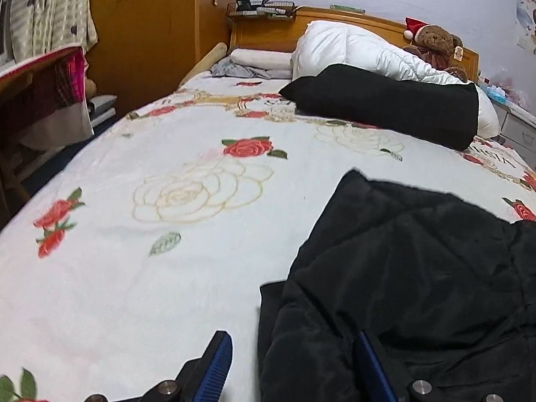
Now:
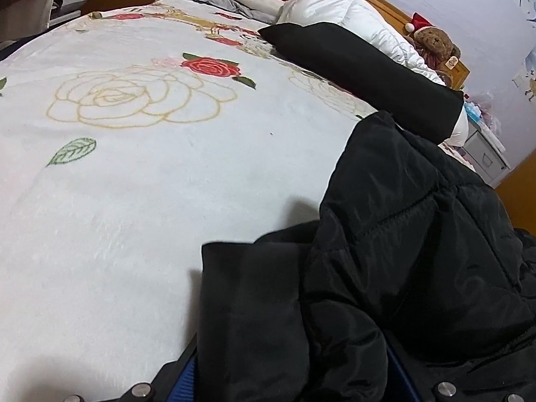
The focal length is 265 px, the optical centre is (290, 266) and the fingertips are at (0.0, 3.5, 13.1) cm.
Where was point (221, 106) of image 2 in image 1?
[263, 185]
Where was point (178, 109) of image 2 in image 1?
[231, 197]
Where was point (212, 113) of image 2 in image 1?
[256, 194]
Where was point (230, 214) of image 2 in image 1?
[279, 265]
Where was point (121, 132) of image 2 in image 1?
[195, 224]
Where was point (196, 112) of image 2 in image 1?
[245, 196]
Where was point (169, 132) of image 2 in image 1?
[228, 217]
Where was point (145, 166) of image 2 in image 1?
[218, 246]
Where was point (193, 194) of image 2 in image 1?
[253, 258]
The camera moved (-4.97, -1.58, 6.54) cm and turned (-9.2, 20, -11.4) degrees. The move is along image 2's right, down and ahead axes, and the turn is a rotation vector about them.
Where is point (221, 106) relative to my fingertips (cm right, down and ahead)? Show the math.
Match in image 1: (263, 185)
Lens distortion: too large to triangulate
Depth by eye ~ 21.5 cm
Right of the camera ~ -6.6 cm
Down from the camera ~ -15.5 cm
From the fingertips = (right, down, depth) - fingertips = (-6.6, -15.5, 21.5) - (0.0, 3.5, 13.1) = (-6.6, -19.0, 8.4) cm
Between the fingers? no
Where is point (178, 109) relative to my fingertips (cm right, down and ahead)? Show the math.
Match in image 1: (231, 197)
Lens distortion: too large to triangulate
Depth by eye ~ 18.4 cm
Right of the camera ~ -9.7 cm
Down from the camera ~ -13.6 cm
From the fingertips = (right, down, depth) - fingertips = (-9.7, -13.6, 18.4) - (0.0, 3.5, 13.1) = (-9.7, -17.1, 5.3) cm
Between the fingers? no
